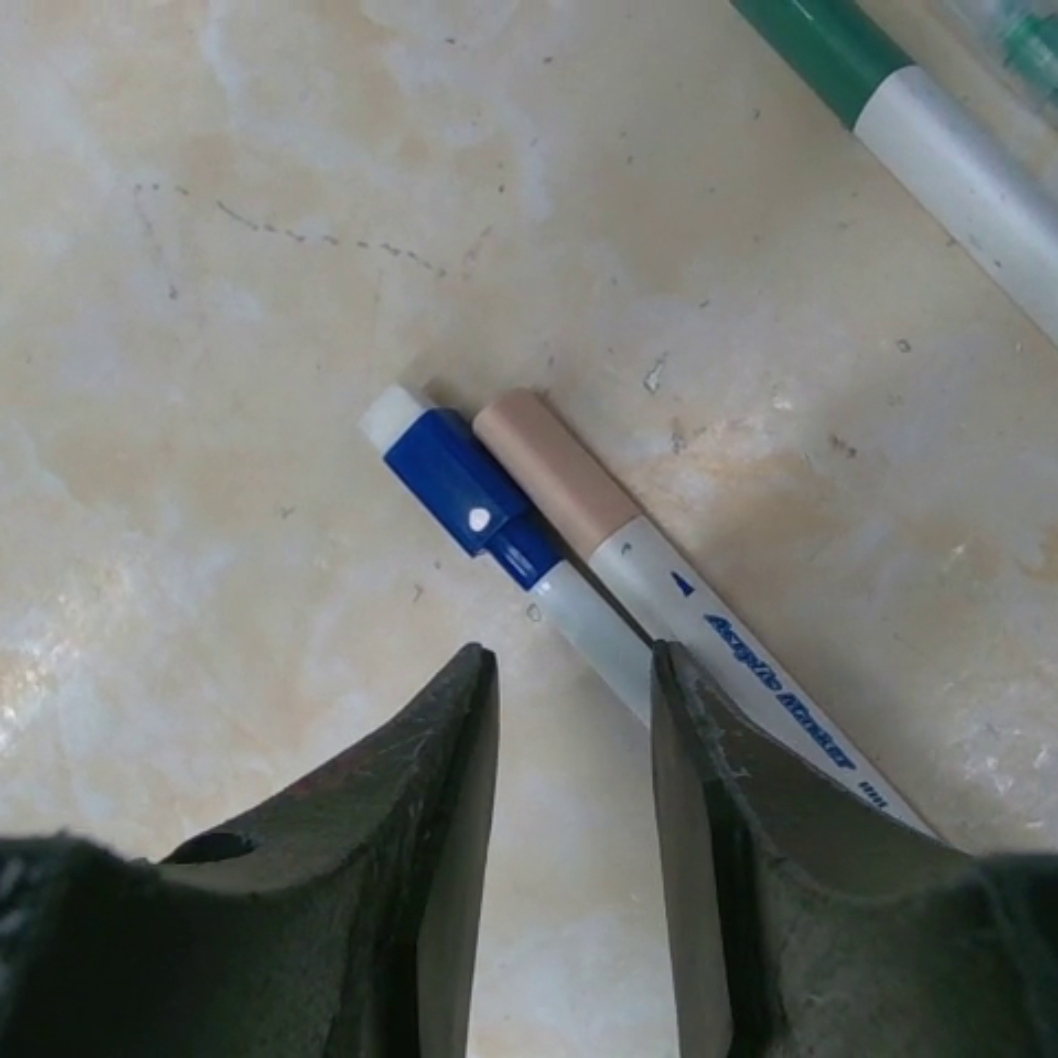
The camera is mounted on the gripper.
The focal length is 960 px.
<question>Tell me the distance from the camera to the green-ended pen at 1043,65.
A) 14 centimeters B) 22 centimeters</question>
<answer>A)</answer>
<question>Does the pale tan cap at 543,457 fit in 3 centimeters of space side to side?
A) Yes B) No</question>
<answer>A)</answer>
<question>Give me a length estimate for the pale tan cap at 543,457. Give it in centimetres. Roughly is fine.</question>
<answer>3 centimeters</answer>
<question>Give the depth of the pale tan cap at 543,457 relative to the camera.
A) 16 centimeters B) 32 centimeters C) 23 centimeters D) 11 centimeters</question>
<answer>A)</answer>
